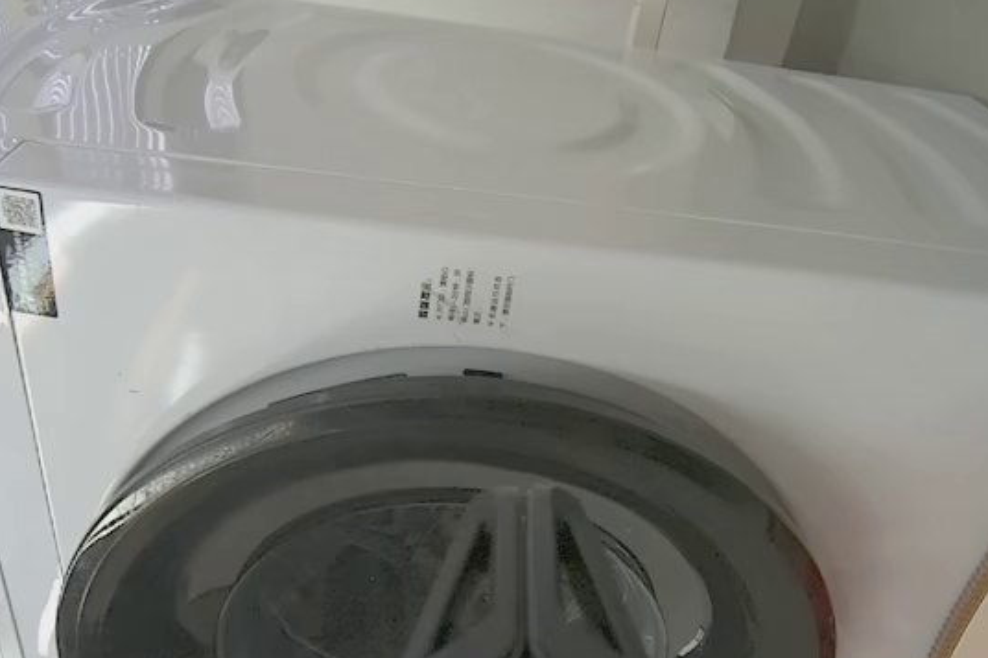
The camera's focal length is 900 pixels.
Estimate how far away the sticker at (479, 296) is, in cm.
45.9
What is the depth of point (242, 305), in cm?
46.8
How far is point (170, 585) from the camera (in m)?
0.532
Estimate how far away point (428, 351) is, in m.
0.482
